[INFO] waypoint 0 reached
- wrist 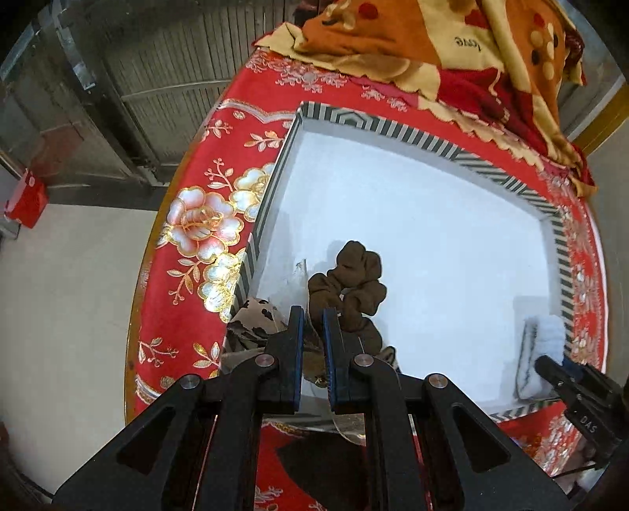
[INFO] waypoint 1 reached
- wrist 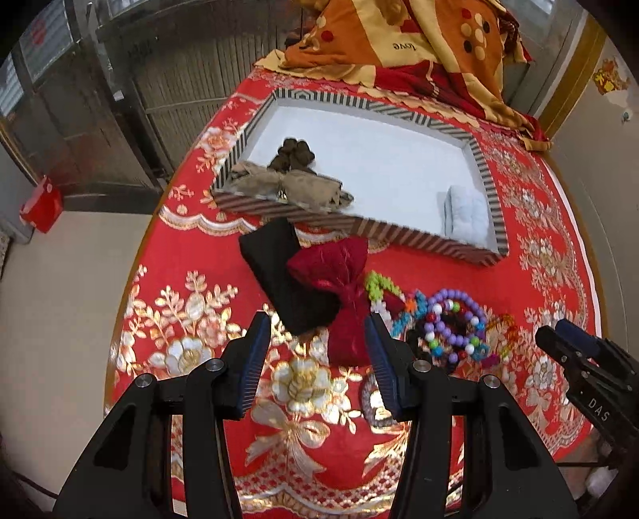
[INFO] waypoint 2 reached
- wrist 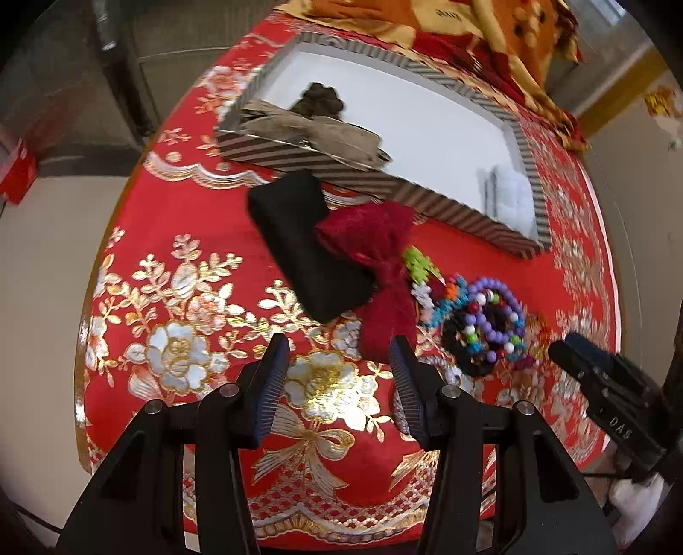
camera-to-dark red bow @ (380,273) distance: 165 millimeters
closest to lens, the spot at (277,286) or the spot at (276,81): the spot at (277,286)
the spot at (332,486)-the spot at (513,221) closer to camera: the spot at (332,486)
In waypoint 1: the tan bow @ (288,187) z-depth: 228 millimeters
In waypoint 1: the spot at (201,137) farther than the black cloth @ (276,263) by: 88 millimeters
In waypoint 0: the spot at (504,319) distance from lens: 166 millimeters
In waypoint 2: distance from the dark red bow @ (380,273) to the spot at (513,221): 153 millimeters
